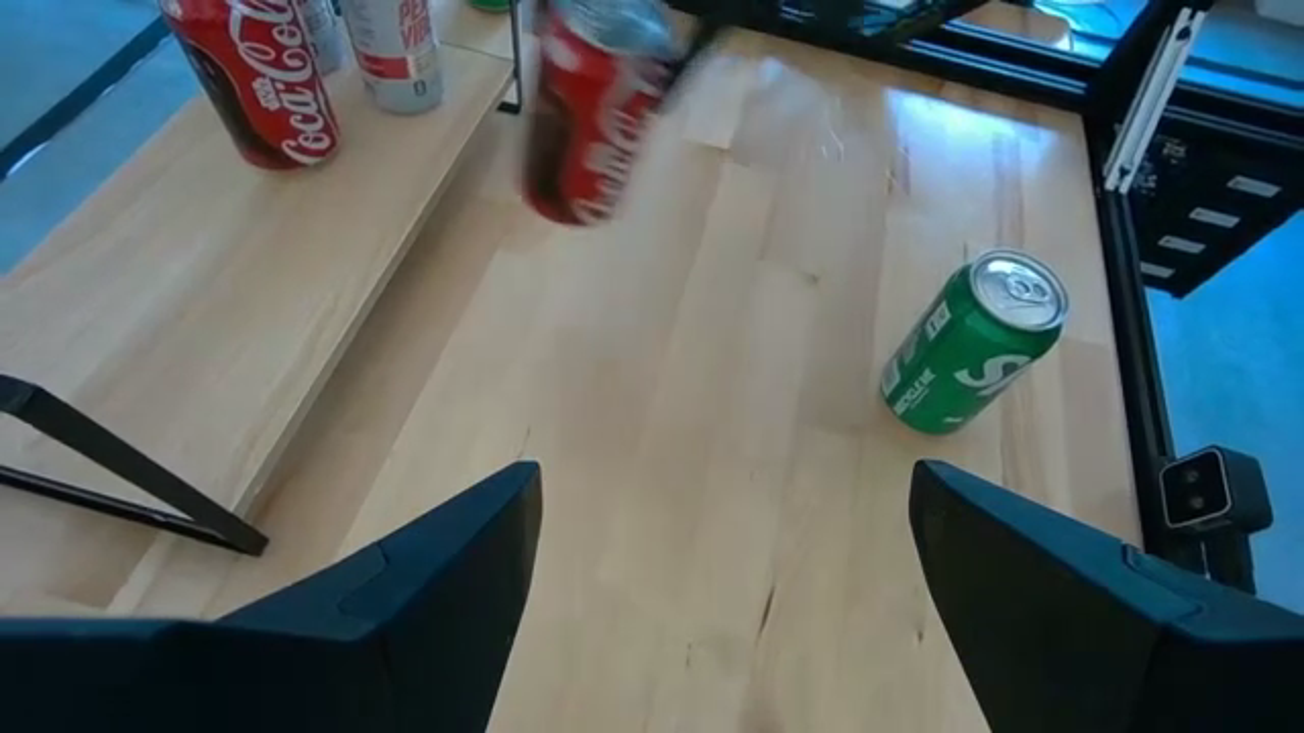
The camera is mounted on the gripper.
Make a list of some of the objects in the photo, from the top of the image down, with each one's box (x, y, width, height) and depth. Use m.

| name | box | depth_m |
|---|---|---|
| silver soda can | [342, 0, 100, 114] | 0.434 |
| wooden shelf | [0, 45, 511, 468] | 0.386 |
| green soda can | [880, 250, 188, 184] | 0.342 |
| black camera | [1159, 446, 114, 87] | 0.391 |

